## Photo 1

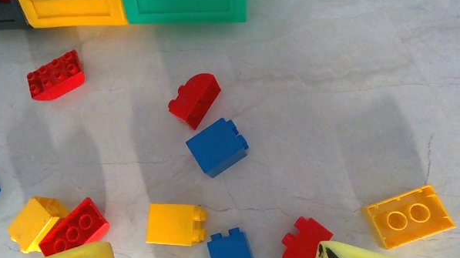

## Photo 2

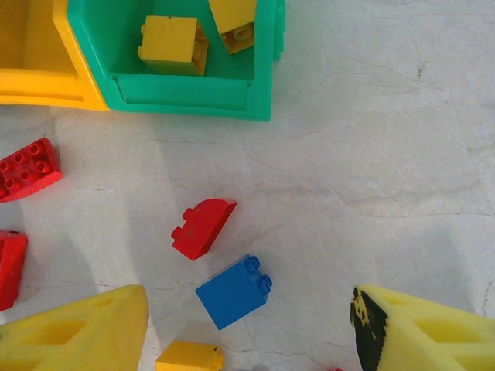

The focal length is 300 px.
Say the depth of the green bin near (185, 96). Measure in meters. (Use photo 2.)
0.205
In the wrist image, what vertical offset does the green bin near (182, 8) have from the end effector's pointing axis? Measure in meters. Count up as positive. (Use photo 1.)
+0.062
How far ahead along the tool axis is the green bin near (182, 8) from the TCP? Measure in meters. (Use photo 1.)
0.244
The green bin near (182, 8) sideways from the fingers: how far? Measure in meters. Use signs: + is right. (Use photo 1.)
-0.029
